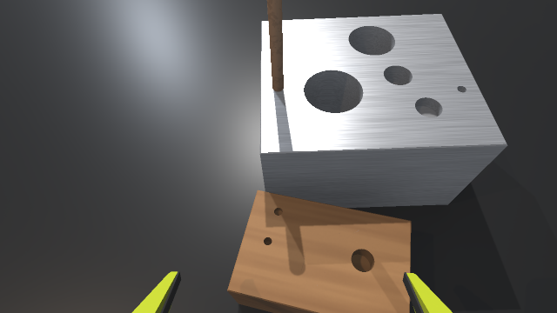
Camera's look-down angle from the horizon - 57 deg
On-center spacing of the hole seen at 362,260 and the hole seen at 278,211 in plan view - 4.6cm
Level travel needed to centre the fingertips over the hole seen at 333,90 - 9.8cm
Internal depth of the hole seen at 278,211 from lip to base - 0.3cm
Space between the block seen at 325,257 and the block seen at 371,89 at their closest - 0.5cm
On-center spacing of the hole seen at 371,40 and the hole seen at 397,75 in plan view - 3.2cm
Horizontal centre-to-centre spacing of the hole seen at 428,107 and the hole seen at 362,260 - 7.8cm
